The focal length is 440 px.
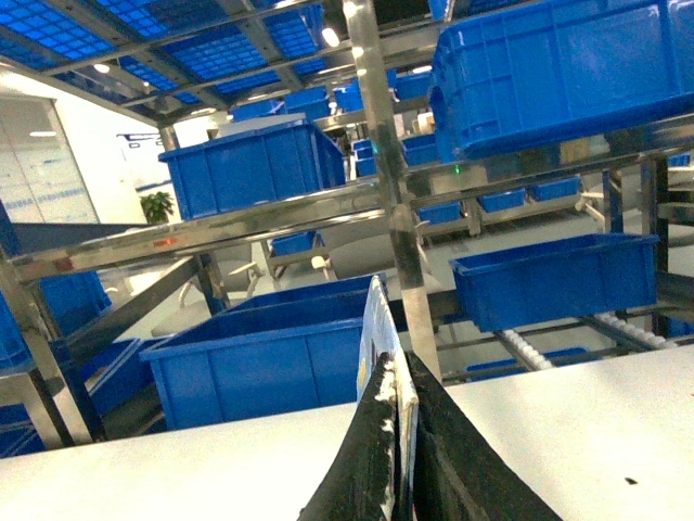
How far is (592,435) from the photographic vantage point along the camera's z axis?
557 millimetres

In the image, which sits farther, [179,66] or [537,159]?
[179,66]

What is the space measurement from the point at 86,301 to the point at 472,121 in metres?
0.942

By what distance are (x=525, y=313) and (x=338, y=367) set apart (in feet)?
1.855

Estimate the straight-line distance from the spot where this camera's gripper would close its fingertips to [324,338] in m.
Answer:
0.702

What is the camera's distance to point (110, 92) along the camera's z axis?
41.48 inches

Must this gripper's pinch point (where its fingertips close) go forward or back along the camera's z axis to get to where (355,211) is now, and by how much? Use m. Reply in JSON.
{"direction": "forward", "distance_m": 0.546}

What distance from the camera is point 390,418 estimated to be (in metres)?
0.076

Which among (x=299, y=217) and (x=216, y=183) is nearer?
(x=299, y=217)

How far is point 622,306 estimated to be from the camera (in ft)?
3.622

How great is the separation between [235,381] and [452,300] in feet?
2.606

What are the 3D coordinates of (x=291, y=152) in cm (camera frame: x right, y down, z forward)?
(-14.4, -24.8, 92.8)

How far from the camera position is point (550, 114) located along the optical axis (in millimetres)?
591

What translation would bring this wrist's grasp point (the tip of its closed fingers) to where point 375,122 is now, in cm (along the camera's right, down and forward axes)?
(1.4, -22.6, 50.3)

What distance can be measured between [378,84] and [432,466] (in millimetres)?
589

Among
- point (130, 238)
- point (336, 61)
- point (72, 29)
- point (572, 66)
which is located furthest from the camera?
point (336, 61)

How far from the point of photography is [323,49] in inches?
42.74

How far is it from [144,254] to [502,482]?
0.726 meters

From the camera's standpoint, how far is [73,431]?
0.793 meters

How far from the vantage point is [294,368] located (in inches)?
31.82

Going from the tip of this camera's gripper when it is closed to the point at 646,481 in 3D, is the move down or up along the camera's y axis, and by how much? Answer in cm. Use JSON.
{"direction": "down", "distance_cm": 21.2}

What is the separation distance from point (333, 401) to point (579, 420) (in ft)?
1.364

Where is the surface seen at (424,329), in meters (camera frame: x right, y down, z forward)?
(0.104, 0.096, 0.699)

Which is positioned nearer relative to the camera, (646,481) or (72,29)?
(646,481)

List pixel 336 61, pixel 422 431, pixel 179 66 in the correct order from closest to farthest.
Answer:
pixel 422 431 → pixel 179 66 → pixel 336 61

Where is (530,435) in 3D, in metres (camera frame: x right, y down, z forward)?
(0.228, 0.222, 0.581)

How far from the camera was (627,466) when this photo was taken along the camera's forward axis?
1.649ft
